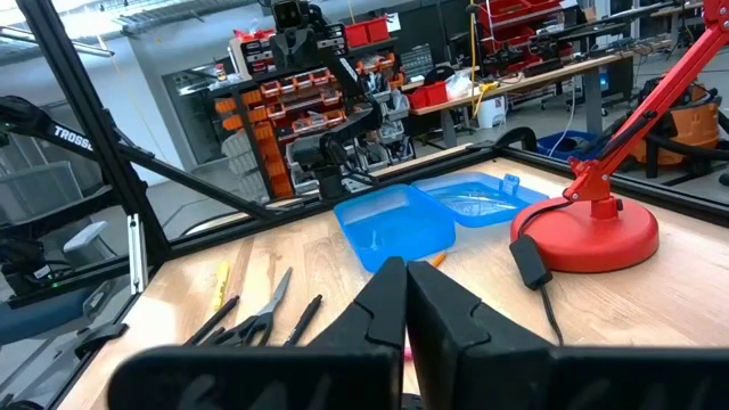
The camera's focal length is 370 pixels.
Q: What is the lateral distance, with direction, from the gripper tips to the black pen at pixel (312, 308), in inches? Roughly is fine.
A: That's 3in to the left.
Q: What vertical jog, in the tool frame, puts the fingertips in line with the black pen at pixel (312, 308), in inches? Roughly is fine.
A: Go 8in down.
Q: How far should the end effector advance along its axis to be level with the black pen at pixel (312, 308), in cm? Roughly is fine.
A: 26cm ahead.
